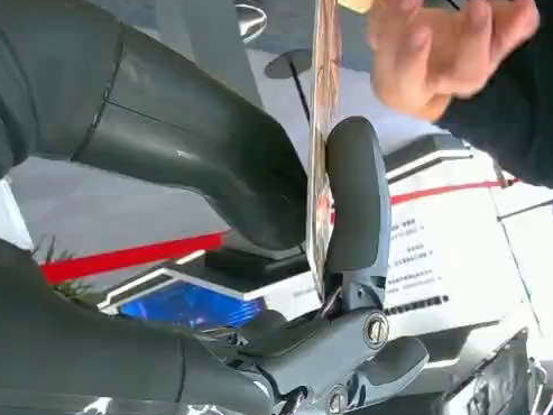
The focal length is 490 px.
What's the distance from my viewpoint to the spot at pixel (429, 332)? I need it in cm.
552.9
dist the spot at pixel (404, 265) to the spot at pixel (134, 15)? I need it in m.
4.576
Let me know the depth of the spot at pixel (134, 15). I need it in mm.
1801
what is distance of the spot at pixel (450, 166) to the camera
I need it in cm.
543.8
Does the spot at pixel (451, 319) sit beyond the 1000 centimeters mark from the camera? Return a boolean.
False
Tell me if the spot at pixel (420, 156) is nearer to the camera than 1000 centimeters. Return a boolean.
True
